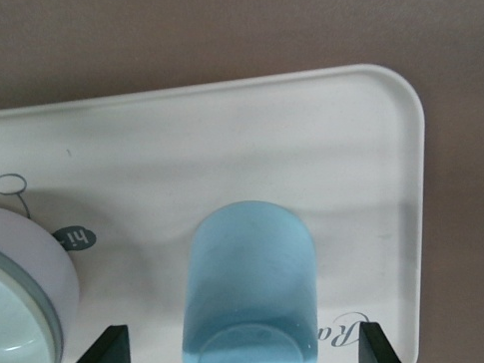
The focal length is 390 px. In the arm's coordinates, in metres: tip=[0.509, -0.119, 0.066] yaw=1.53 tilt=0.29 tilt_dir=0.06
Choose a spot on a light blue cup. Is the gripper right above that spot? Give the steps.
Light blue cup: at (250, 344)
Where the gripper would land: (246, 330)
Error right in the image ≈ 0.003 m
Error up in the image ≈ 0.010 m, ignoring height (the point only appears below the landing spot because of the viewpoint)
Image right, in the arm's axes = (cos(yaw), sin(yaw)) = (cos(1.53), sin(1.53)) = (0.041, 0.999)
Image up, in the arm's axes = (-sin(yaw), cos(yaw)) = (-0.999, 0.041)
Move = error right × image right + error up × image up = 0.003 × (0.041, 0.999) + 0.010 × (-0.999, 0.041) = (-0.010, 0.003) m
Target = tip + move = (0.509, -0.119) + (-0.010, 0.003) = (0.499, -0.116) m
Distance to move = √((-0.010)² + 0.003²) = 0.010 m
Lined up (within 0.02 m)? 0.010 < 0.02, so yes
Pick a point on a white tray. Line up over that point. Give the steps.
White tray: at (323, 145)
Where the gripper would land: (246, 330)
Error right in the image ≈ 0.044 m
Error up in the image ≈ 0.061 m
Image right, in the arm's axes = (cos(yaw), sin(yaw)) = (cos(1.53), sin(1.53)) = (0.041, 0.999)
Image up, in the arm's axes = (-sin(yaw), cos(yaw)) = (-0.999, 0.041)
Move = error right × image right + error up × image up = 0.044 × (0.041, 0.999) + 0.061 × (-0.999, 0.041) = (-0.059, 0.046) m
Target = tip + move = (0.509, -0.119) + (-0.059, 0.046) = (0.450, -0.073) m
Distance to move = √((-0.059)² + 0.046²) = 0.075 m
Lined up to begin with (within 0.02 m)? 0.075 ≥ 0.02, so no
